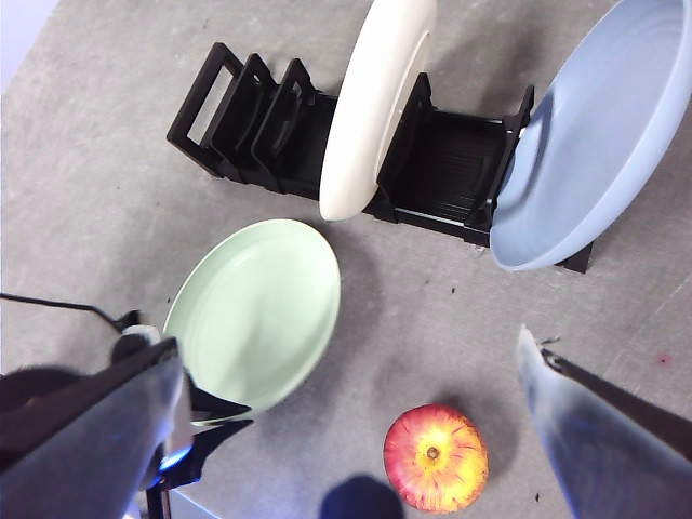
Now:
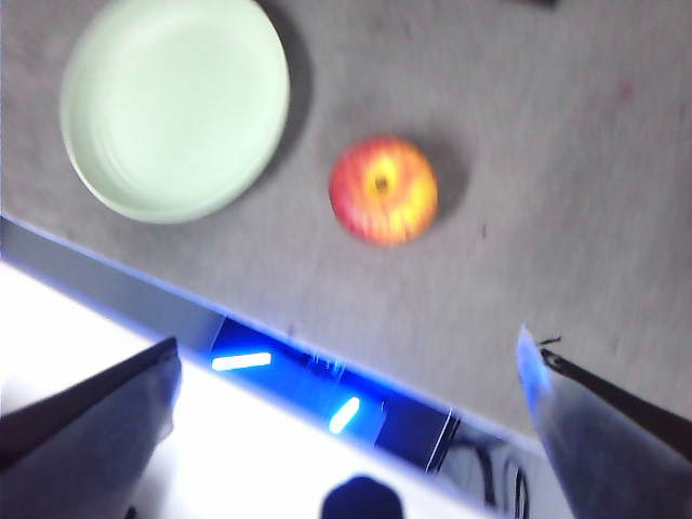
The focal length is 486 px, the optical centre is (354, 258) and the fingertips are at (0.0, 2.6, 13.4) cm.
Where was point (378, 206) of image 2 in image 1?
[430, 479]
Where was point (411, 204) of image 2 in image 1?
[462, 482]
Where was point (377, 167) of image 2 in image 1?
[429, 438]
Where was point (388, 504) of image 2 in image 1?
out of view
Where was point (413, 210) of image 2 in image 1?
[464, 487]
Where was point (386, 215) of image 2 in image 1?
[438, 492]
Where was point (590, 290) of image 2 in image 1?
out of view
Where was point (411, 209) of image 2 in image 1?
[462, 487]
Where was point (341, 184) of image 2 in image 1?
[395, 453]
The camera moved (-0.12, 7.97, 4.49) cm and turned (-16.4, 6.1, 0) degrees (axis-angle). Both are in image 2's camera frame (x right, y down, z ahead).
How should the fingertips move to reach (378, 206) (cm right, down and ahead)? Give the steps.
Same point in image 1: (430, 479)
Lens distortion: small
Without the rotation = (430, 479) rotated by (16.4, -6.1, 0) degrees = (373, 325)
Shift in y = 325 - 206 = 119 px
Pixels from centre = 325 - 258 = 67 px
Depth = (focal length * move down - pixels from centre * move ahead) / shift = (486 * 7.97 - 67 * 4.49) / 119 = (3873.42 - 300.83) / 119 = 3572.59 / 119 = 30.0 cm
Right of the camera = (x - centre x) * depth / focal length = (378 - 354) * 30.0 / 486 = 1.5 cm
Down from the camera = (y - centre y) * depth / focal length = (206 - 258) * 30.0 / 486 = -3.2 cm
From the fingertips = (right, down, depth) - fingertips = (1.5, -3.2, 30.0) - (0.0, 2.6, 13.4) = (1.5, -5.8, 16.6) cm
Would the fingertips close on that exact spot? no
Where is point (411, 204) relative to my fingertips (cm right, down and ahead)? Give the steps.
Same point in image 1: (462, 482)
Lens distortion: small
Without the rotation = (462, 482) rotated by (16.4, -6.1, 0) degrees = (402, 327)
Shift in y = 327 - 204 = 123 px
Pixels from centre = 327 - 258 = 69 px
Depth = (focal length * move down - pixels from centre * move ahead) / shift = (486 * 7.97 - 69 * 4.49) / 123 = (3873.42 - 309.81) / 123 = 3563.61 / 123 = 29.0 cm
Right of the camera = (x - centre x) * depth / focal length = (411 - 354) * 29.0 / 486 = 3.4 cm
Down from the camera = (y - centre y) * depth / focal length = (204 - 258) * 29.0 / 486 = -3.2 cm
From the fingertips = (right, down, depth) - fingertips = (3.4, -3.2, 29.0) - (0.0, 2.6, 13.4) = (3.4, -5.8, 15.6) cm
Would the fingertips close on that exact spot? no
